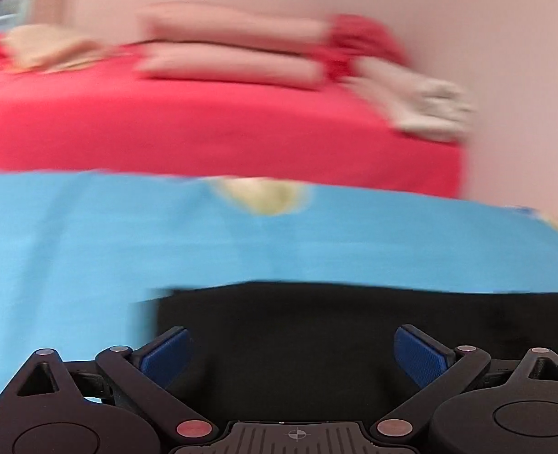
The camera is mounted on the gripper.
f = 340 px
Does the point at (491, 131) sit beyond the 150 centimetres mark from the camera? no
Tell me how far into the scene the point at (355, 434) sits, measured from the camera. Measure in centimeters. 5.7 centimetres
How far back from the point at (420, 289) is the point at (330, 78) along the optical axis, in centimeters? 86.3 centimetres
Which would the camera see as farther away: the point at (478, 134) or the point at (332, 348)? the point at (478, 134)
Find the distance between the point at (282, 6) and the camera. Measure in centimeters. 118.1 centimetres
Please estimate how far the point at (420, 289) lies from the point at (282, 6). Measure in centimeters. 131.5 centimetres
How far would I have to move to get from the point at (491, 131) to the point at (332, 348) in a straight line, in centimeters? 97.2 centimetres
